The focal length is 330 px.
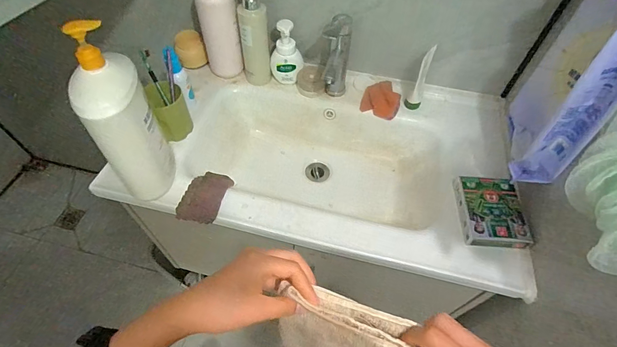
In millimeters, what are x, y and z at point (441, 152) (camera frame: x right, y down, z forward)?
(295, -47, 722)

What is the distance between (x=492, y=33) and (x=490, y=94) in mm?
158

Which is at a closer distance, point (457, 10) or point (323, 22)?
point (457, 10)

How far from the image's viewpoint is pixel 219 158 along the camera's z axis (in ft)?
2.532

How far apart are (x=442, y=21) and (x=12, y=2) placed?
0.712 meters

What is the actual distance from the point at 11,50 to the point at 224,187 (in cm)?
36.8

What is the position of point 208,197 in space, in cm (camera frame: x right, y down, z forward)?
(-19.2, 4.7, 62.8)

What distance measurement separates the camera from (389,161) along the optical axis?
2.744 feet

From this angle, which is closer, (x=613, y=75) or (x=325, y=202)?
(x=613, y=75)

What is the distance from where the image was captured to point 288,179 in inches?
32.05

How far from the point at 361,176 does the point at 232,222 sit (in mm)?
376

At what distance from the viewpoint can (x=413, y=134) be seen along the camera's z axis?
0.784 meters

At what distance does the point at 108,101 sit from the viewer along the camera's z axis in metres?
0.470

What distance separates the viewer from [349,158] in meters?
0.874

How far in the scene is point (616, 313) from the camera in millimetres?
379

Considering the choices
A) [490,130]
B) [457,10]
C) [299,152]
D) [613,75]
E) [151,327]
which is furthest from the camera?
[299,152]

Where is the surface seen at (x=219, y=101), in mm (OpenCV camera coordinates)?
(-224, -181, 816)

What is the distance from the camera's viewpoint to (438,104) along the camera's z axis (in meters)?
0.793

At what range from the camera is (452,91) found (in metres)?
0.808

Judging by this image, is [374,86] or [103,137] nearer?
[103,137]

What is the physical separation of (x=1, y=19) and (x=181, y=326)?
400 millimetres

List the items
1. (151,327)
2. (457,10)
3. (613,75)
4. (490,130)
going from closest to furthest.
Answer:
(151,327) → (613,75) → (457,10) → (490,130)

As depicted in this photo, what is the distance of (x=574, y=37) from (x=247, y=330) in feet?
4.294
